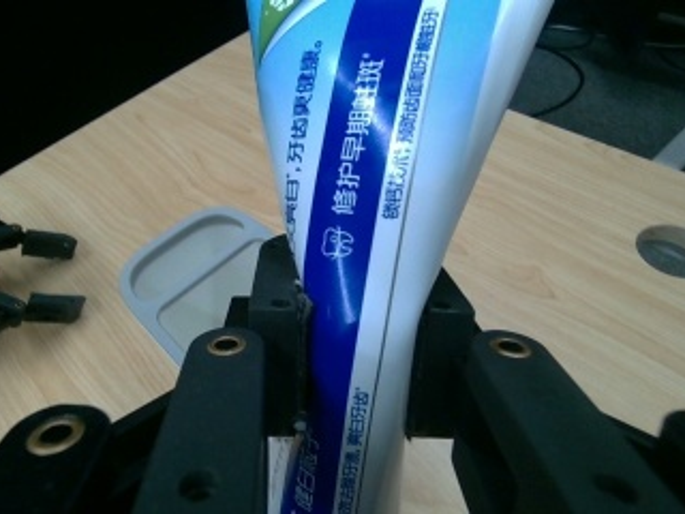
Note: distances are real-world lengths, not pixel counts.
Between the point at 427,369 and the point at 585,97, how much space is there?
5.758 feet

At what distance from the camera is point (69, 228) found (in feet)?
1.34

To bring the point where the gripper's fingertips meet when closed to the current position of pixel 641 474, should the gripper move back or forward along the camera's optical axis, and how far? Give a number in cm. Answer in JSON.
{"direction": "back", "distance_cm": 6.3}

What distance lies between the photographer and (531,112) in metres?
1.53

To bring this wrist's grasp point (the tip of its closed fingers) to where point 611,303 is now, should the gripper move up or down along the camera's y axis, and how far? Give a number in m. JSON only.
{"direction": "down", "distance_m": 0.023}

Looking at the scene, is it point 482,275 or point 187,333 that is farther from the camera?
point 482,275

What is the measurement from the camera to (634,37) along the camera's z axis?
54.35 inches

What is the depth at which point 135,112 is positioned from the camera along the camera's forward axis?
0.52 meters

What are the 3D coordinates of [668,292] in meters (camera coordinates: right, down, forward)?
(0.222, 0.024, 0.336)

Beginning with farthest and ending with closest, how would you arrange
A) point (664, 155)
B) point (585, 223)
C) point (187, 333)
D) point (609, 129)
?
1. point (609, 129)
2. point (664, 155)
3. point (585, 223)
4. point (187, 333)

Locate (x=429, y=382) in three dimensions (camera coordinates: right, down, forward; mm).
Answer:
(14, 21, 80)

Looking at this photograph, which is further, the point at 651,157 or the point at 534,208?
the point at 651,157

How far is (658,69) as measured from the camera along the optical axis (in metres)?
1.63

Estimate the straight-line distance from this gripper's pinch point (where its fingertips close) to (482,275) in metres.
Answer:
0.26

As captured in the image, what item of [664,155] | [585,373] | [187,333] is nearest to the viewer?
[187,333]

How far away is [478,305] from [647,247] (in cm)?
14.4

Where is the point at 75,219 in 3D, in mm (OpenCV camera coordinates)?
(-251, -35, 416)

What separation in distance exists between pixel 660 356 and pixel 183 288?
0.958 feet

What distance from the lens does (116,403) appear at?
0.995ft

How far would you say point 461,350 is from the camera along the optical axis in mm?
78

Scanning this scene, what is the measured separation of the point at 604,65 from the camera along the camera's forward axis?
1.67 m

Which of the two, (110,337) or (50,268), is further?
(50,268)

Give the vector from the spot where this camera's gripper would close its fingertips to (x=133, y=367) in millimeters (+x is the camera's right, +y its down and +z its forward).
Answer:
(-150, 71, 210)

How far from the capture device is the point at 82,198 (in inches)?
17.10

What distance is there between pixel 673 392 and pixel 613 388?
0.03m

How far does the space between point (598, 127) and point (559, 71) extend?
320 mm

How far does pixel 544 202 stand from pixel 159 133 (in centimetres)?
38.5
